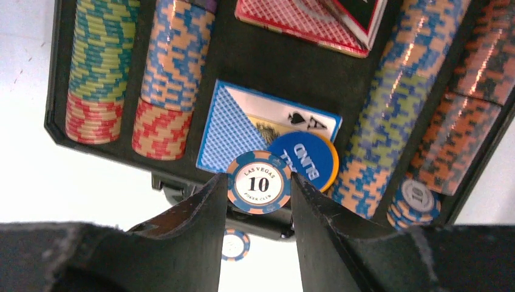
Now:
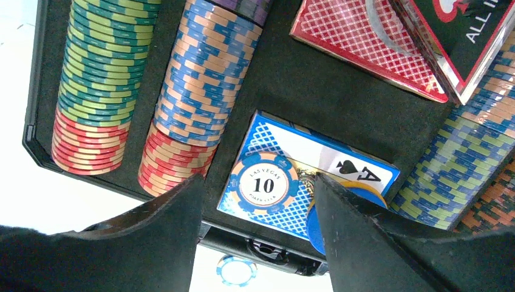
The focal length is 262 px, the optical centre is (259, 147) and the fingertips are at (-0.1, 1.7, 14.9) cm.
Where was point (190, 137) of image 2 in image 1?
[166, 102]
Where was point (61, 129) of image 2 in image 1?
[71, 106]
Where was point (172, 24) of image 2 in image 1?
[148, 20]
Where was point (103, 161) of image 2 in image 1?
[104, 132]
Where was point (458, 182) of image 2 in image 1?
[389, 120]
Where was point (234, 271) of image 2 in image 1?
[229, 244]
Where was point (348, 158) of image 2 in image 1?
[296, 110]
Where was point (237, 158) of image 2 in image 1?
[207, 121]
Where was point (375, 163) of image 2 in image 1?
[319, 114]
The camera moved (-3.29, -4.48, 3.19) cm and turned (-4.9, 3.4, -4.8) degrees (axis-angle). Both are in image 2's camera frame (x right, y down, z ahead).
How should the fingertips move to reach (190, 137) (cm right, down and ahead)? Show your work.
Match in image 1: (166, 102)
Lens distortion: small
Without the rotation = (166, 102) rotated by (4.9, -3.4, 4.8) degrees = (151, 69)
Disparity in y = 69 - 137 = -68 px
Pixels from centre = 69 - 147 = -78 px
Depth = (focal length · move down - pixels from centre · move ahead) / disparity = (262 · (-4.48) - (-78) · 3.19) / (-68) = (-1173.76 - (-248.82)) / (-68) = -924.94 / (-68) = 13.6 cm
Right of the camera = (x - centre x) · depth / focal length = (190 - 259) · 13.6 / 262 = -3.6 cm
Down from the camera = (y - centre y) · depth / focal length = (137 - 147) · 13.6 / 262 = -0.5 cm
Offset = (right, down, depth) - fingertips = (-3.6, -0.5, 13.6) - (-0.1, 1.7, 14.9) = (-3.5, -2.2, -1.3) cm
Between the fingers? no
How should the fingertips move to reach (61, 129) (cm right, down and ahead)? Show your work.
Match in image 1: (71, 106)
Lens distortion: small
Without the rotation = (71, 106) rotated by (4.9, -3.4, 4.8) degrees = (48, 63)
Disparity in y = 63 - 129 = -66 px
Pixels from centre = 63 - 147 = -84 px
Depth = (focal length · move down - pixels from centre · move ahead) / disparity = (262 · (-4.48) - (-84) · 3.19) / (-66) = (-1173.76 - (-267.96)) / (-66) = -905.8 / (-66) = 13.7 cm
Right of the camera ≈ -10.5 cm
Down from the camera ≈ -0.9 cm
Offset = (right, down, depth) - fingertips = (-10.5, -0.9, 13.7) - (-0.1, 1.7, 14.9) = (-10.4, -2.6, -1.2) cm
Between the fingers? no
